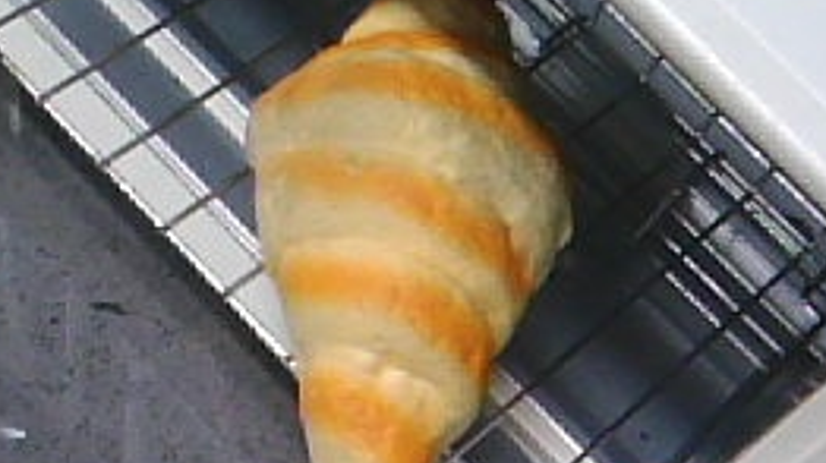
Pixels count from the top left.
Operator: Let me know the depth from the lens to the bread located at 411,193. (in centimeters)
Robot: About 36.3cm from the camera.
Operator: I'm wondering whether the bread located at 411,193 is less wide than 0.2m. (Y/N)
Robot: Y
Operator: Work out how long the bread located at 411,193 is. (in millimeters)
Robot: Maybe 112mm.
